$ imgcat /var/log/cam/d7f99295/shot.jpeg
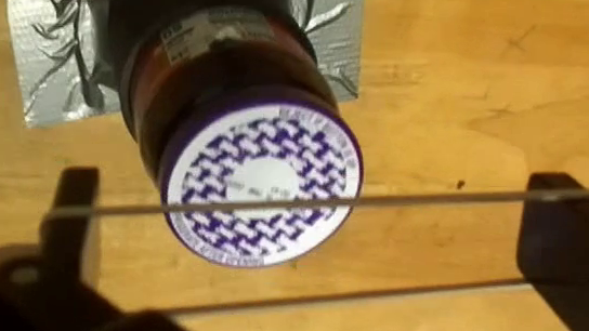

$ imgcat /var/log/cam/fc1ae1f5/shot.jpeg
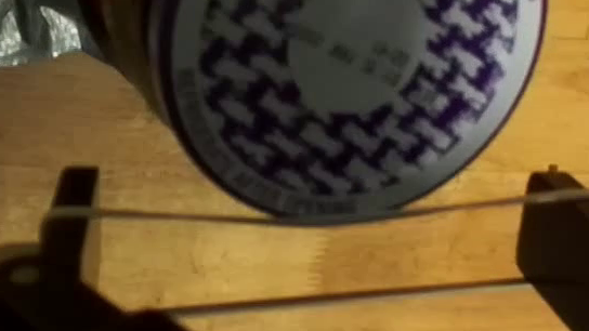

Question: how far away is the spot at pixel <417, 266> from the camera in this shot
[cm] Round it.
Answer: 35

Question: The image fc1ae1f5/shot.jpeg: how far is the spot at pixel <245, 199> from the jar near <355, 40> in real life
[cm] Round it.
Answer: 3

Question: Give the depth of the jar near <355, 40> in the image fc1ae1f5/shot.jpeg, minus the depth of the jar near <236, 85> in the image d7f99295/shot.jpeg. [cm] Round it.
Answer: -12

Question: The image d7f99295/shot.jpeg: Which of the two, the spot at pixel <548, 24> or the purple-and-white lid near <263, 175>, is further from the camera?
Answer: spot at pixel <548, 24>

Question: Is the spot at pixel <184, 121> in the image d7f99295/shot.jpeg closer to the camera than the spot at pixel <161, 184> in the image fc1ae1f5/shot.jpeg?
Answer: Yes

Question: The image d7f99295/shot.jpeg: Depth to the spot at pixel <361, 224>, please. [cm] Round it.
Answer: 47

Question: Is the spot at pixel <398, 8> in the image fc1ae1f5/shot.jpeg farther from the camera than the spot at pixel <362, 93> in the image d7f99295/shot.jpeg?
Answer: No

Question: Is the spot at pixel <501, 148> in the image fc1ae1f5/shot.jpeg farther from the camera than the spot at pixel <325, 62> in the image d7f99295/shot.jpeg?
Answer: No

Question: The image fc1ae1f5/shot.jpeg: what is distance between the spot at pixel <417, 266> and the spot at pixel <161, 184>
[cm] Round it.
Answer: 12

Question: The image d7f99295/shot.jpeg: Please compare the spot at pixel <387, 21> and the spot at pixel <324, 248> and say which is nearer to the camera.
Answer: spot at pixel <387, 21>

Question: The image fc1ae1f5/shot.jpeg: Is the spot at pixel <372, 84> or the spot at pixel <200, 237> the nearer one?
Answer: spot at pixel <372, 84>

